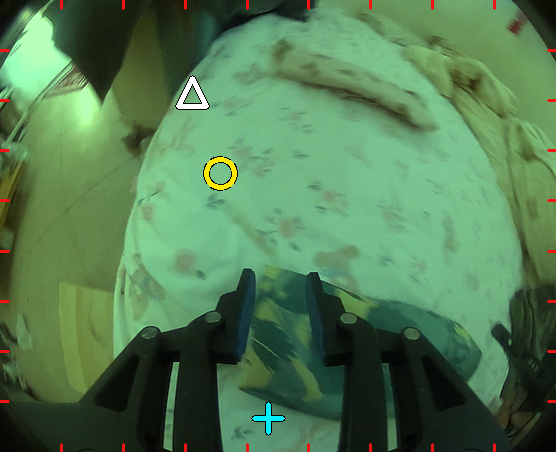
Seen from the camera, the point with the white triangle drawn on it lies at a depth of 253 mm.
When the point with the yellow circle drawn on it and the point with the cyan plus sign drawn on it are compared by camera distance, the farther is the point with the yellow circle drawn on it.
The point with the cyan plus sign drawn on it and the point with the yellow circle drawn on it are 261 mm apart.
